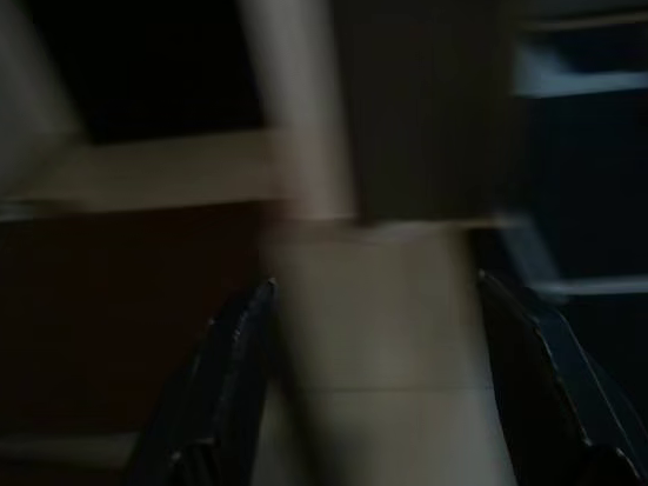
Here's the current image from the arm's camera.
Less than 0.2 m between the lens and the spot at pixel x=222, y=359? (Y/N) Y
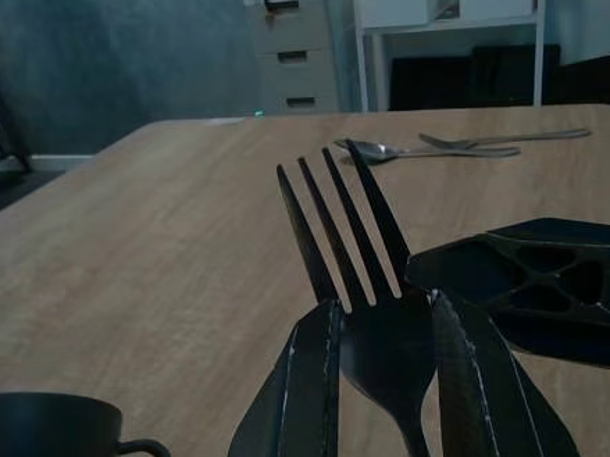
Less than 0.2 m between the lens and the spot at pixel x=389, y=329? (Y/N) Y
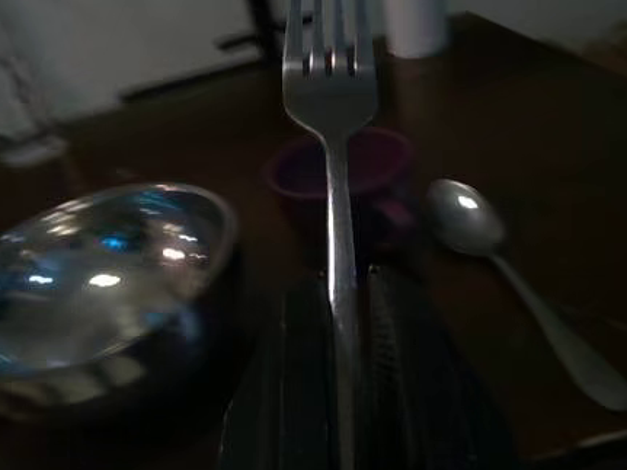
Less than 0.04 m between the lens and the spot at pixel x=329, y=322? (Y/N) N
